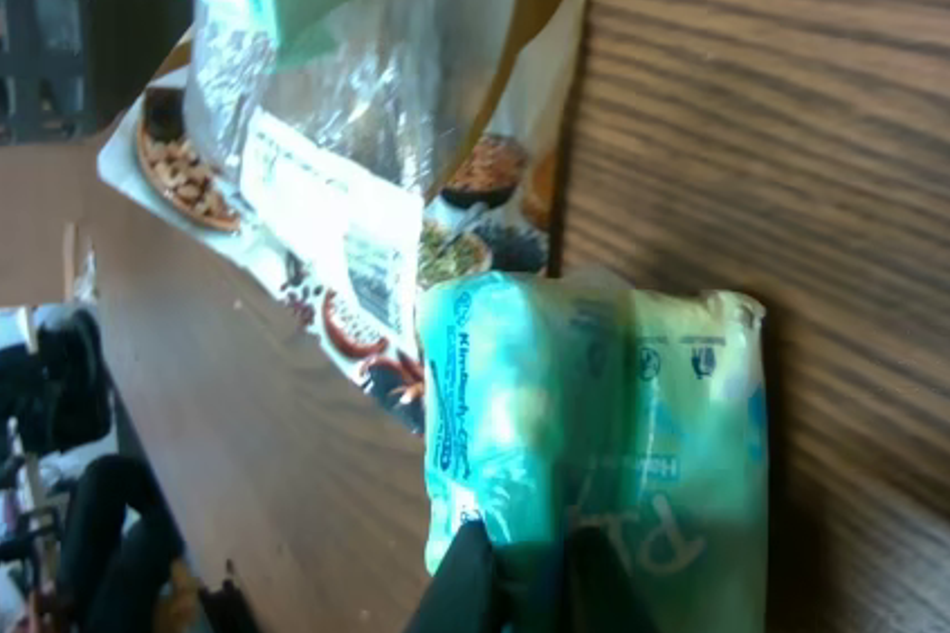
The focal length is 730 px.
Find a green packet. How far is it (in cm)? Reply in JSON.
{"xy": [596, 425], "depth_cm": 9.3}
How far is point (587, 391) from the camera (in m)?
0.09
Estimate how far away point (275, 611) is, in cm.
34.1
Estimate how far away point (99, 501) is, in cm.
174.8
